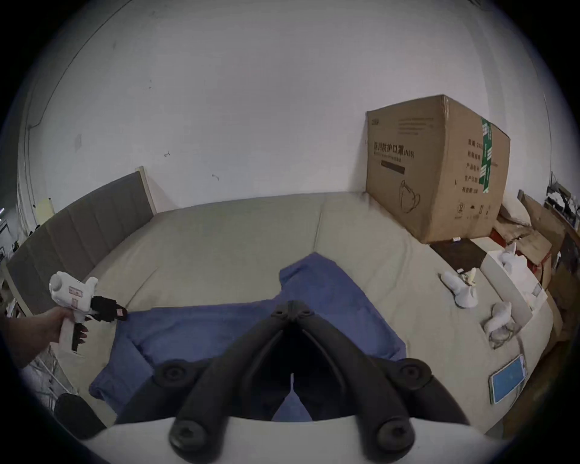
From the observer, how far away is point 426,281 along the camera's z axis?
0.337 meters

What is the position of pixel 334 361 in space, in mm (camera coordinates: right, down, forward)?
(18, 51, 54)

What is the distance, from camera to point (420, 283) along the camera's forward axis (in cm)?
33.5

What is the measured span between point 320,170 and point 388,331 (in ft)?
2.928

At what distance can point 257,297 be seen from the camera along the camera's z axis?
36.3 centimetres

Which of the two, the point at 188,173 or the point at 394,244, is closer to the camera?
the point at 394,244

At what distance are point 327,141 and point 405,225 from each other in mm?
615

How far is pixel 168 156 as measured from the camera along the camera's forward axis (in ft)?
2.872

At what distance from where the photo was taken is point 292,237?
0.580 m

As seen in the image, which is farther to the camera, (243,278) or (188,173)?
(188,173)

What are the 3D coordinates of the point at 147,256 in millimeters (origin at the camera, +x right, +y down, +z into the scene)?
(-580, 97, 540)

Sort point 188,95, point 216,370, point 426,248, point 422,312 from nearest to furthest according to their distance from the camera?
point 216,370
point 422,312
point 426,248
point 188,95

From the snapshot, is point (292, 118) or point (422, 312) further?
point (292, 118)

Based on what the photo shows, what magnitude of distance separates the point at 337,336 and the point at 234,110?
3.500 feet

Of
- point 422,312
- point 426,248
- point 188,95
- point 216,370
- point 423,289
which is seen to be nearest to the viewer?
point 216,370

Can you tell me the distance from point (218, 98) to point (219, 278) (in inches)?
37.72

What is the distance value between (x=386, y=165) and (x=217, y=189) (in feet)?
3.192

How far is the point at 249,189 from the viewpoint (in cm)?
100.8

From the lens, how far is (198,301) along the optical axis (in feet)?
1.164

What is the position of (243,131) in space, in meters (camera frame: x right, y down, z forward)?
(-0.262, -0.566, 0.839)

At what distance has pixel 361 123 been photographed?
2.644 ft

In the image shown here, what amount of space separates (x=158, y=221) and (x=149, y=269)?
554mm

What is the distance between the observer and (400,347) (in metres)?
0.216
